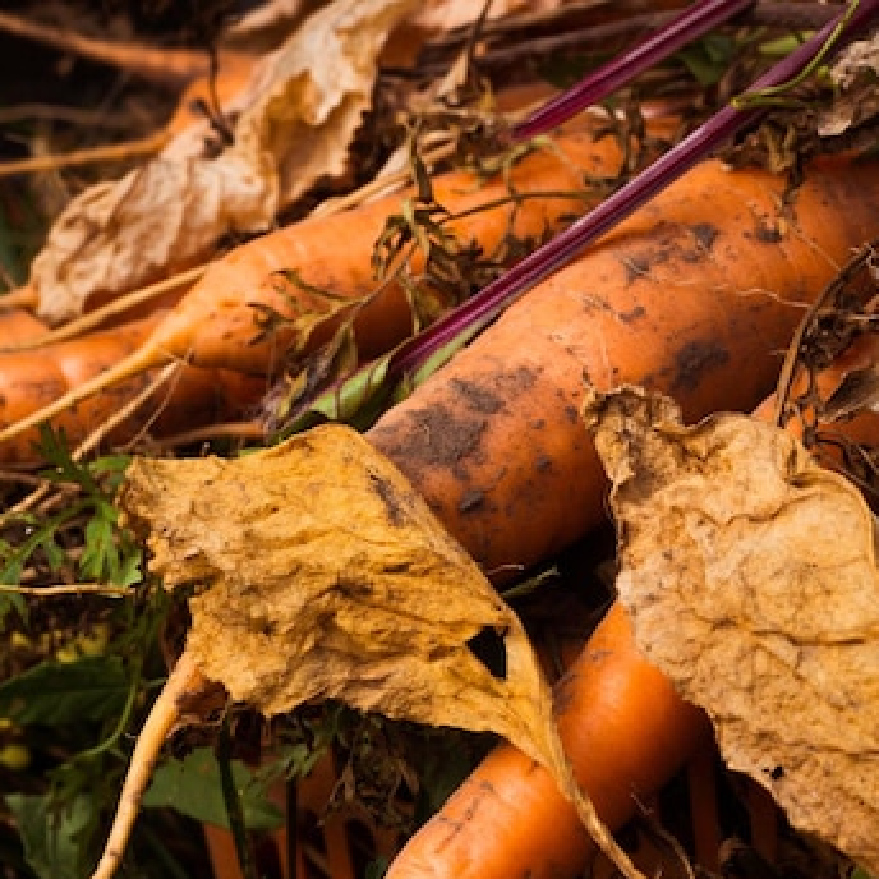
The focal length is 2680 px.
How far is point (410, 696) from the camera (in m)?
0.493
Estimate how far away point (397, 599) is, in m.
0.493
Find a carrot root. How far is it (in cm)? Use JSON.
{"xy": [131, 795], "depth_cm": 49.7}
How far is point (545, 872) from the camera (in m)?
0.501
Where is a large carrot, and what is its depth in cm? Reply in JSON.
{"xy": [606, 328], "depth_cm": 55.4}
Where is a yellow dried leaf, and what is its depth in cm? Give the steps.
Pixel: (320, 609)
Endpoints: (167, 583), (509, 609)
Size in pixels = sqrt((509 - 167)**2 + (609 - 583)**2) = 343 px
True size ~ 6.3 cm
Depth = focal length * true size / size in pixels = 2680 * 6.3 / 343 = 49.2 cm
